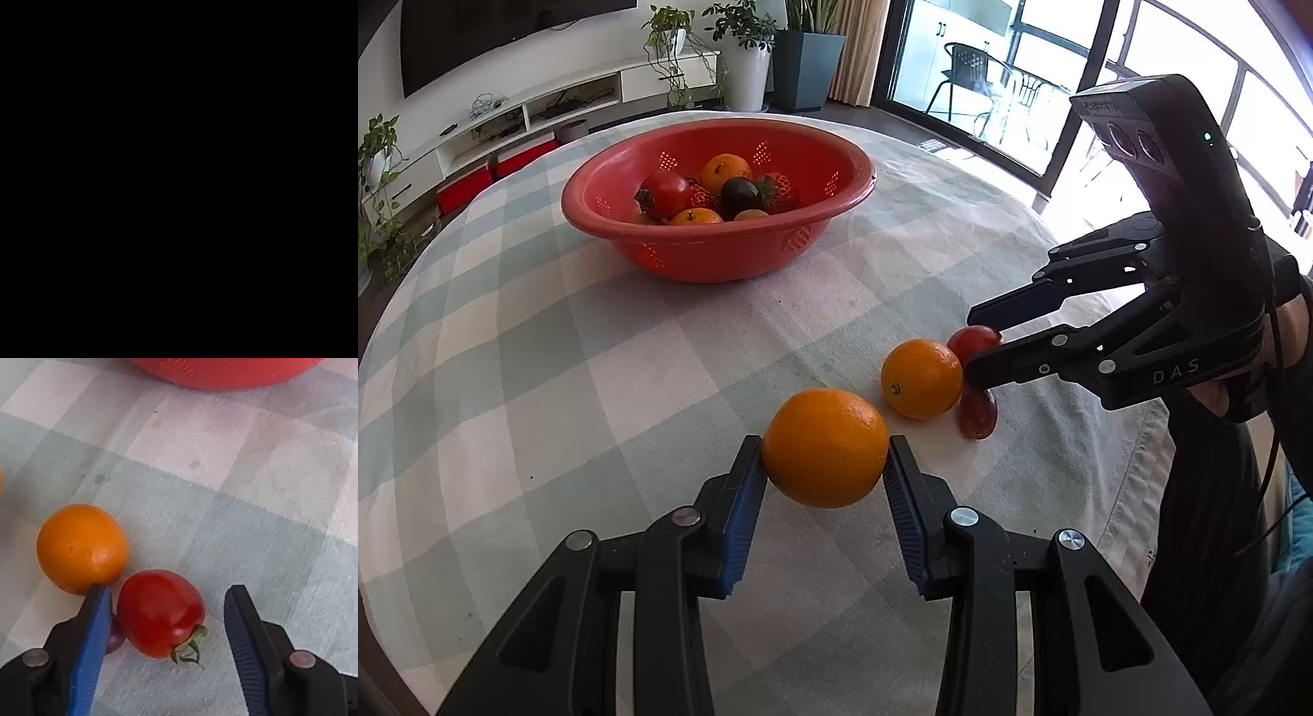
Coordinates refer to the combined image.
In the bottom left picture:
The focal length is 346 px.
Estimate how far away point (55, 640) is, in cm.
8.9
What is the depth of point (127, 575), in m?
0.149
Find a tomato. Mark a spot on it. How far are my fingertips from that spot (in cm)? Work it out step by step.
Where the fingertips would meet: at (168, 602), depth ≈ 12.9 cm
Tomato: at (160, 612), depth ≈ 11.5 cm
Forward = object depth − fingertip depth = 11.5 − 12.9 = -1.4 cm
Right of the fingertips ≈ -0.3 cm
Down from the fingertips ≈ 0.0 cm
Distance = √(forward² + right² + down²) = √((-1.4)² + (-0.3)² + 0.0²) = 1.4 cm
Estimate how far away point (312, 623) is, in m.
0.127
